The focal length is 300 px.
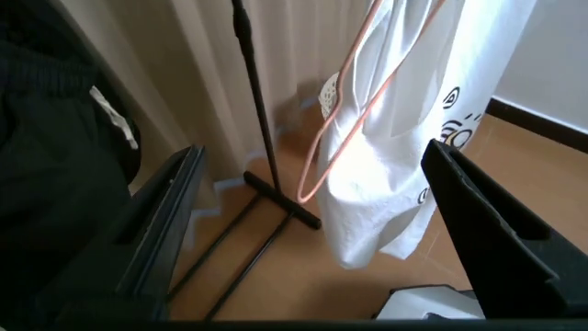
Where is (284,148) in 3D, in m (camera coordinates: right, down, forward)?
(-0.032, -0.086, 1.426)

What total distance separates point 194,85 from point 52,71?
0.630m

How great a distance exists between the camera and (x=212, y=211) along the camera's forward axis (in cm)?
133.2

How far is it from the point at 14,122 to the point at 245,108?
3.055 feet

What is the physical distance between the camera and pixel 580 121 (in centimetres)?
112.5

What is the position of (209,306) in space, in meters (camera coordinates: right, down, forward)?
(-0.311, 0.531, 1.126)

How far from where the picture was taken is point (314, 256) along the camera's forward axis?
1172mm

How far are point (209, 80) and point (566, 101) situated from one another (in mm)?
1302

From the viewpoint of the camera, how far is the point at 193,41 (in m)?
0.808

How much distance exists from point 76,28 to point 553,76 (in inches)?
57.21

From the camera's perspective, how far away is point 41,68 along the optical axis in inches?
11.33

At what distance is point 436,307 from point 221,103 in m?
0.898

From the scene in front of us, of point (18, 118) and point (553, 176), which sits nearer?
point (18, 118)

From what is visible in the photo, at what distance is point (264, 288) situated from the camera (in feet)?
3.697

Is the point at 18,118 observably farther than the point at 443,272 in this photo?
No

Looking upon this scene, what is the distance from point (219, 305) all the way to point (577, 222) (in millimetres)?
1352

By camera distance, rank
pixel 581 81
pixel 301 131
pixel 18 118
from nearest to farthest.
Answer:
pixel 18 118, pixel 581 81, pixel 301 131

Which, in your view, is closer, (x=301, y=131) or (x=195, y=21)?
(x=195, y=21)

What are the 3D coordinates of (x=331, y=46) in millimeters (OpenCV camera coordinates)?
(178, -533, 1322)

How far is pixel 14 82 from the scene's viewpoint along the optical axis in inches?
10.53

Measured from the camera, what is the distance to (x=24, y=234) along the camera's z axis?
0.258m

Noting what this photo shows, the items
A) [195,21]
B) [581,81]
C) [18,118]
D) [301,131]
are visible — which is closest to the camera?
[18,118]

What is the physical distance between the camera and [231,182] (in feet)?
4.573
